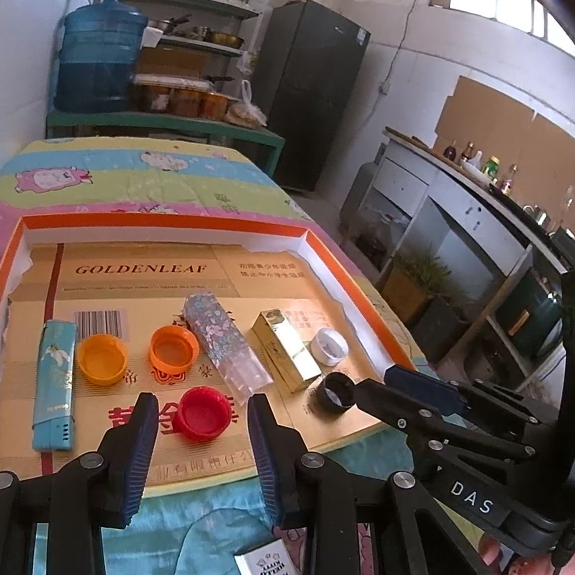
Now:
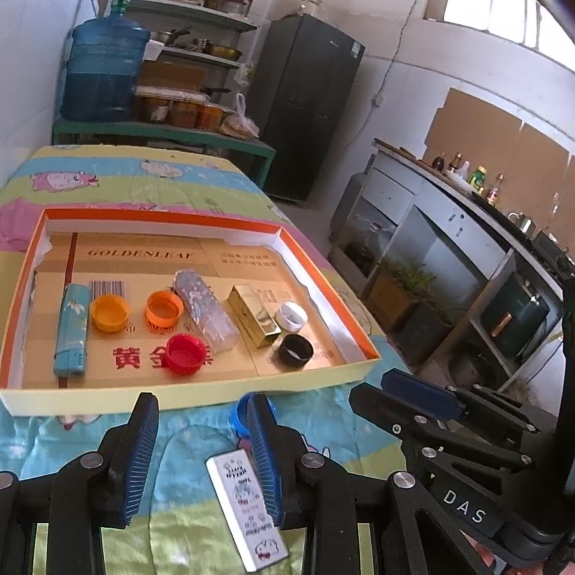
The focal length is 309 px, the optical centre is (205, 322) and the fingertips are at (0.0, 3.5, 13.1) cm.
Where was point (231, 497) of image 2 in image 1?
out of view
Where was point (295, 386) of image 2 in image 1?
[337, 440]
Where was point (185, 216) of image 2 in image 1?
[194, 219]
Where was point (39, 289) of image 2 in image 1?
[13, 325]
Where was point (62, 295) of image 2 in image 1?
[40, 335]
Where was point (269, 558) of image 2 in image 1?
out of view
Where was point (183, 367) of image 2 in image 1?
[202, 433]
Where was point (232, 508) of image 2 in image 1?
out of view
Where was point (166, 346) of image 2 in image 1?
[178, 403]
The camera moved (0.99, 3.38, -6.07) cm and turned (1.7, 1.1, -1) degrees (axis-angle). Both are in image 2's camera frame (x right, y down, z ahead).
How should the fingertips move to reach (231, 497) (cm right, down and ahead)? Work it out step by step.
Match in image 1: out of view, so can't triangulate
Estimated depth ≈ 15.8 cm
Right of the camera ≈ 1.5 cm
Down from the camera ≈ 10.1 cm
Offset = (right, down, depth) − fingertips = (1.5, 10.1, 15.8) − (0.0, 3.5, 13.1) = (1.5, 6.6, 2.7) cm
Would closing now pinch that exact spot? no
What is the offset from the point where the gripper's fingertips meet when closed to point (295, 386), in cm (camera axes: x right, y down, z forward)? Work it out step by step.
Match in image 1: (337, 440)
Lens distortion: too large to triangulate
Estimated depth ≈ 22.5 cm
Right of the camera ≈ 6.9 cm
Down from the camera ≈ 4.9 cm
Offset = (right, down, depth) − fingertips = (6.9, 4.9, 22.5) − (0.0, 3.5, 13.1) = (6.9, 1.4, 9.4) cm
Would closing now pinch that exact spot? no
